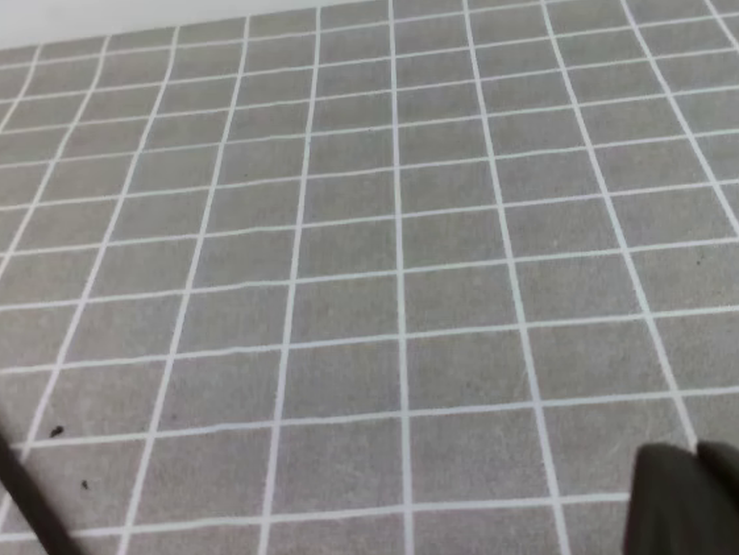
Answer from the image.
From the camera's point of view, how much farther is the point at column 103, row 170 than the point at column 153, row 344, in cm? 12.3
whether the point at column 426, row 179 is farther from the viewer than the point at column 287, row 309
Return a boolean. True
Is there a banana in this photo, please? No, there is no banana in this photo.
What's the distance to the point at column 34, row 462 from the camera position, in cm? 38.5
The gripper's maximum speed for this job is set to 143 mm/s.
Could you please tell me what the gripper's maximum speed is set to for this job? The gripper's maximum speed is set to 143 mm/s.
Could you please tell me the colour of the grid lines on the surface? The grid lines are white.
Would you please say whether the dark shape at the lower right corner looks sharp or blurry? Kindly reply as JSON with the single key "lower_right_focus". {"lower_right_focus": "blurry"}
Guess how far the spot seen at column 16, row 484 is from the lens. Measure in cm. 37.8
